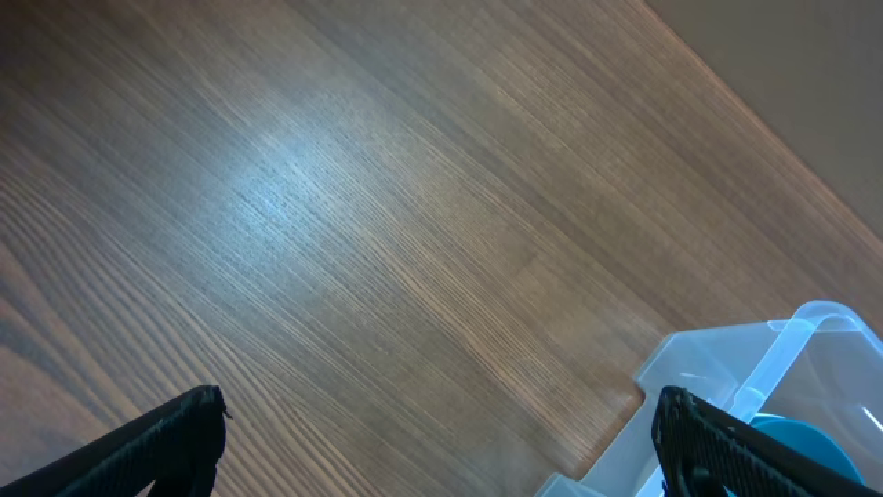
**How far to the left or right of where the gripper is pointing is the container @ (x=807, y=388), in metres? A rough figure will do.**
0.27 metres to the right

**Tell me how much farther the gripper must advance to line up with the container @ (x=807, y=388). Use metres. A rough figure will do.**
0.18 metres

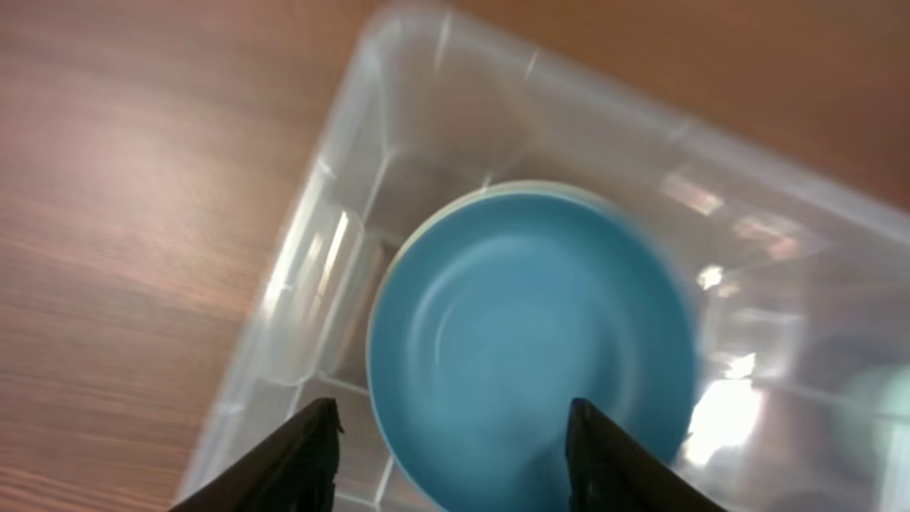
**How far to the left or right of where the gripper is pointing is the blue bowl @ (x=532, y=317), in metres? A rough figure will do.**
0.05 metres to the right

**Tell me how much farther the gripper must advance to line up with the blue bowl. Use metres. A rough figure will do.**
0.20 metres

